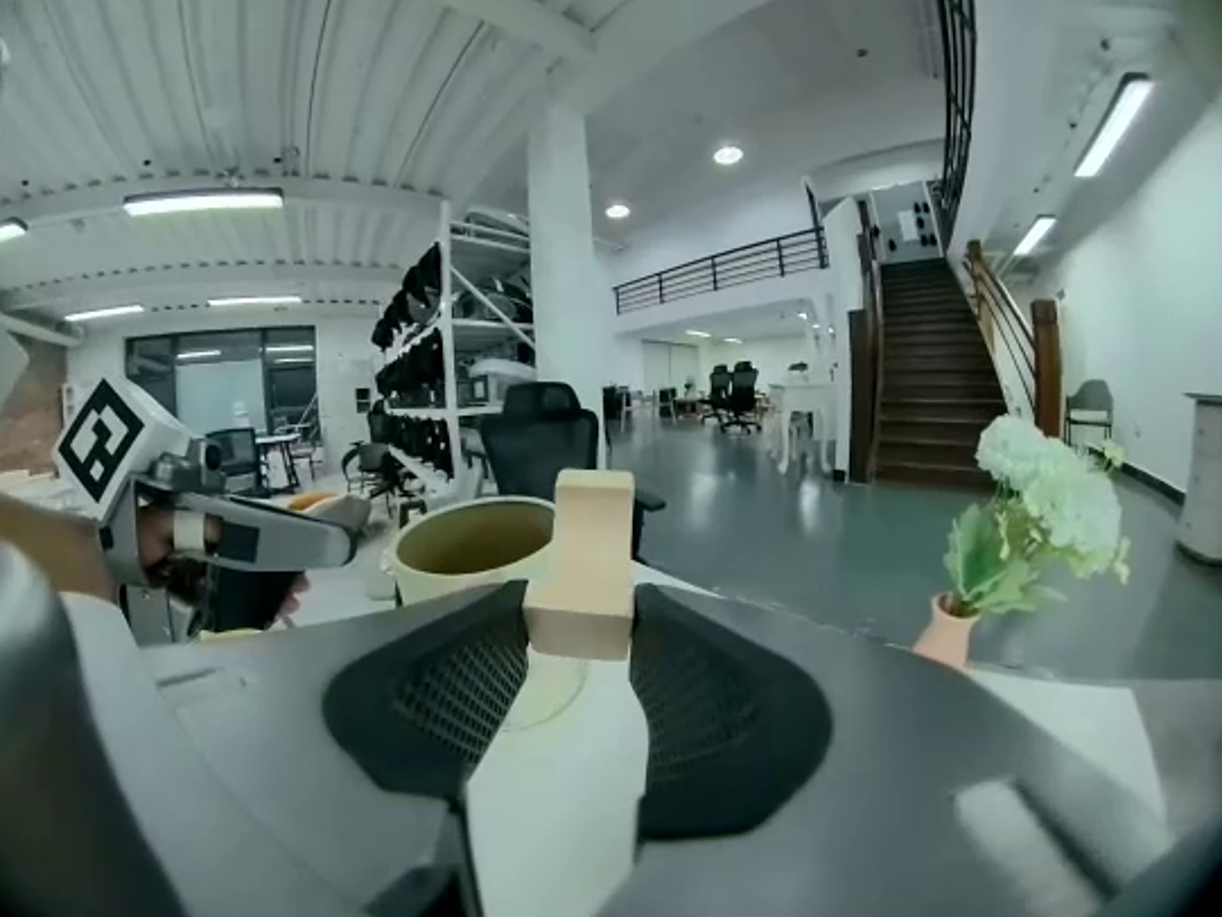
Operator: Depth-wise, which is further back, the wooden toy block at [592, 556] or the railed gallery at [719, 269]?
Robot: The railed gallery.
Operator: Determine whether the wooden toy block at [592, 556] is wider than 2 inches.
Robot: No.
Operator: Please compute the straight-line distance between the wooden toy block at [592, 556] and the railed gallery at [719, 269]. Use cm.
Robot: 675.4 centimetres.
